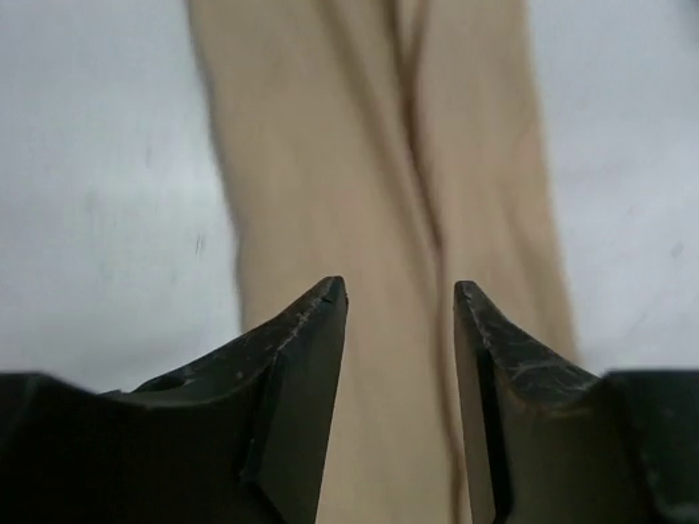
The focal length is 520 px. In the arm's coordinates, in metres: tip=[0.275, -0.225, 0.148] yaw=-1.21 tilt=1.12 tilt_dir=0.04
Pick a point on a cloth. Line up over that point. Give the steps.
Cloth: pixel (360, 33)
Going straight down, the gripper lands at: (266, 297)
Error right in the image ≈ 0.042 m
Error up in the image ≈ 0.142 m
Image right, in the arm's axes = (cos(yaw), sin(yaw)) = (cos(-1.21), sin(-1.21)) = (0.353, -0.936)
Image up, in the arm's axes = (-sin(yaw), cos(yaw)) = (0.936, 0.353)
Move = error right × image right + error up × image up = 0.042 × (0.353, -0.936) + 0.142 × (0.936, 0.353) = (0.148, 0.011) m
Goal = tip + move = (0.275, -0.225) + (0.148, 0.011) = (0.423, -0.214) m
Length of the move = √(0.148² + 0.011²) = 0.148 m
Lined up to begin with (within 0.02 m)? 0.148 ≥ 0.02, so no
